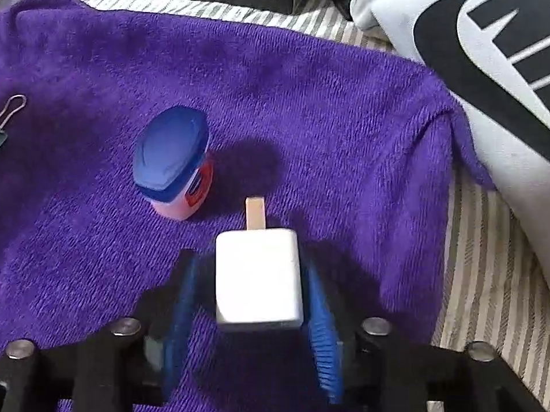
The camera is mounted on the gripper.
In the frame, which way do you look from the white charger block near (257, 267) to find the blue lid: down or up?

Up.

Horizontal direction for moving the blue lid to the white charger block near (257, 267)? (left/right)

Right.

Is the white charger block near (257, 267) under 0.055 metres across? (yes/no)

Yes.

